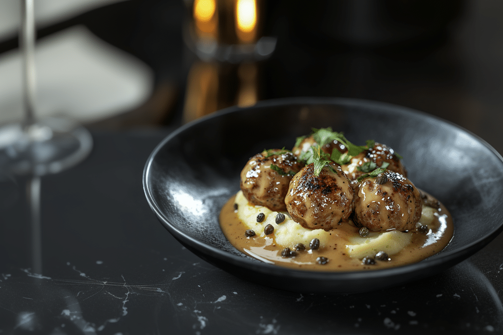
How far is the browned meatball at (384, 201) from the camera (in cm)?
70.2
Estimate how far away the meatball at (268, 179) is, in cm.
72.4
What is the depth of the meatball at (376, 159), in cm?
74.0
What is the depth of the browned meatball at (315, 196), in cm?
69.9
